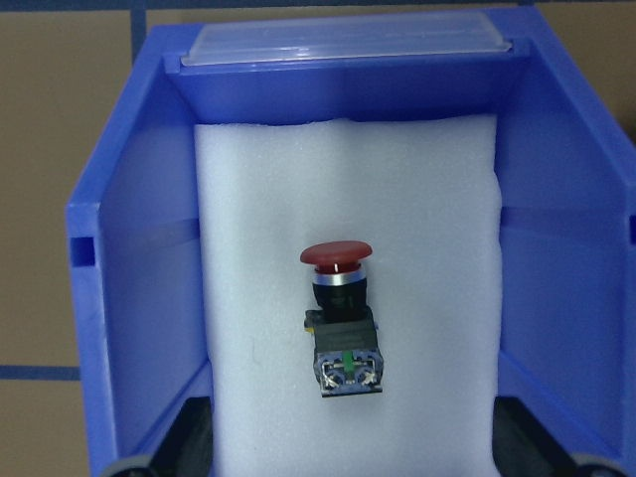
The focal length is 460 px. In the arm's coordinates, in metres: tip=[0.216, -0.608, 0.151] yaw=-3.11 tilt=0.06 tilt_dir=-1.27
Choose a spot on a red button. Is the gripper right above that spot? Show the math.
Red button: pixel (332, 257)
Where the gripper would land: (348, 341)
Offset right in the picture ≈ -0.007 m
Offset up in the picture ≈ 0.044 m
Picture right, in the arm's axes = (cos(yaw), sin(yaw)) = (cos(-3.11), sin(-3.11)) = (-1.000, -0.032)
Picture up, in the arm's axes = (-sin(yaw), cos(yaw)) = (0.032, -1.000)
Move = offset right × picture right + offset up × picture up = -0.007 × (-1.000, -0.032) + 0.044 × (0.032, -1.000) = (0.008, -0.044) m
New position = tip + move = (0.216, -0.608) + (0.008, -0.044) = (0.224, -0.652) m
Length of the move = √(0.008² + (-0.044)²) = 0.045 m
Lined up (within 0.02 m)? 0.045 ≥ 0.02, so no
